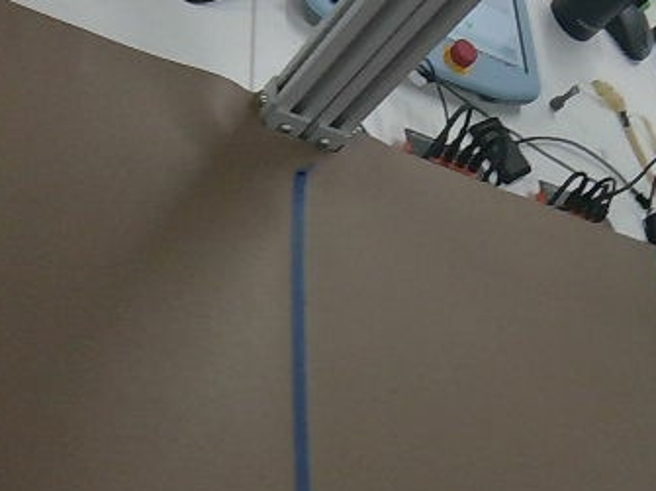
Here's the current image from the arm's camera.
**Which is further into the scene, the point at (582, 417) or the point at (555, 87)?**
Of the point at (582, 417) and the point at (555, 87), the more remote from the camera is the point at (555, 87).

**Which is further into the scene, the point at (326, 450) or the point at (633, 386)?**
Of the point at (326, 450) and the point at (633, 386), the more remote from the camera is the point at (633, 386).

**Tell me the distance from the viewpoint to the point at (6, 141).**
The distance between the lens and the point at (6, 141) is 22.1 inches.

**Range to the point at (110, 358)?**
Relative to the camera, the point at (110, 358) sits at a depth of 20.9 inches.

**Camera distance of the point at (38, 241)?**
The point at (38, 241) is at a depth of 21.4 inches.

